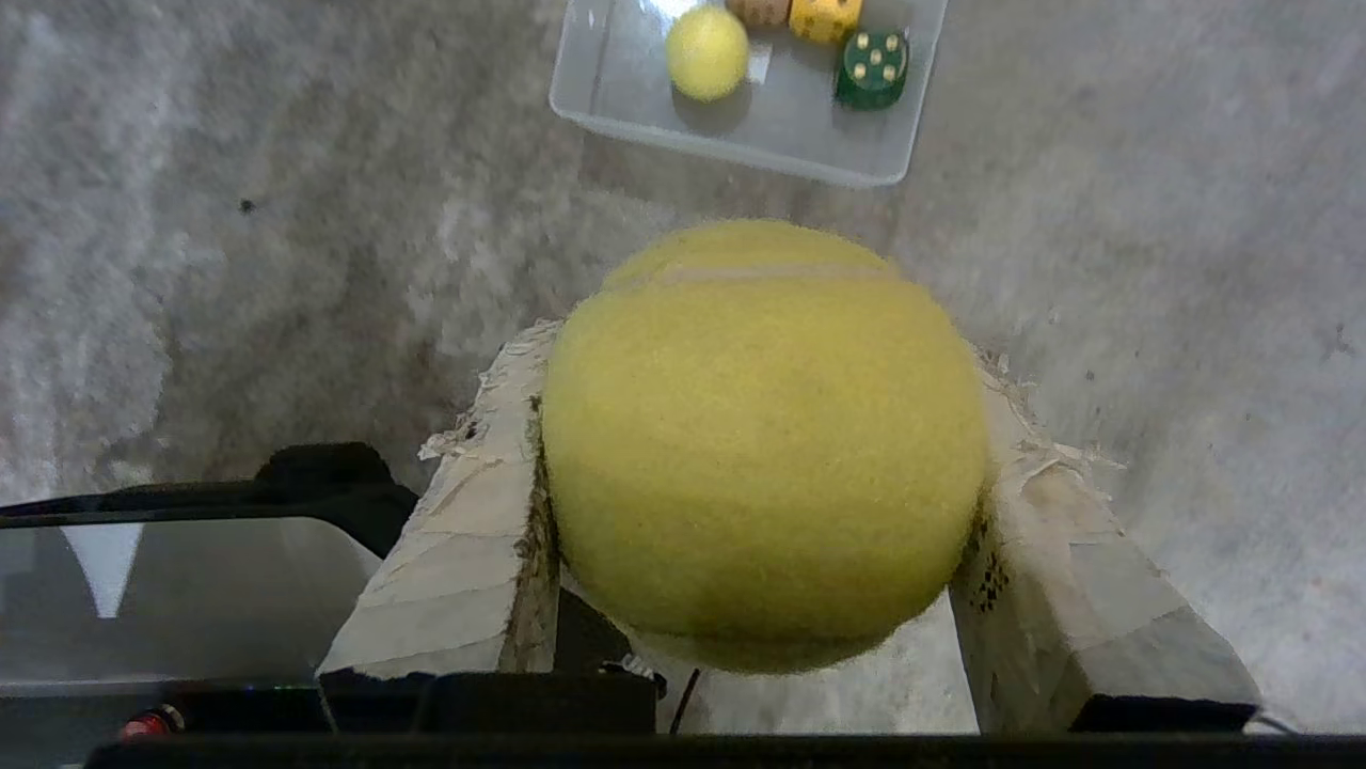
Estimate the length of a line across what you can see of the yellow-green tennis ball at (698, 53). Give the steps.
Actual size ≈ 6.1 cm
Edges: (666, 53), (747, 53)
Size in pixels = 747 − 666 = 81 px
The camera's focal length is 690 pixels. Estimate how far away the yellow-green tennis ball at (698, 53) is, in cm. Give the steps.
Distance from the camera = focal length × actual size ÷ size in pixels = 690 × 6.1 ÷ 81 = 52.0 cm
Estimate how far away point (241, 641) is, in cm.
36.8
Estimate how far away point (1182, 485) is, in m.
0.579
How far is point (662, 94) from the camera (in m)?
0.565
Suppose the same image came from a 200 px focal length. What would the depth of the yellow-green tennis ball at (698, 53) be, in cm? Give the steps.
Distance from the camera = focal length × actual size ÷ size in pixels = 200 × 6.1 ÷ 81 = 15.1 cm
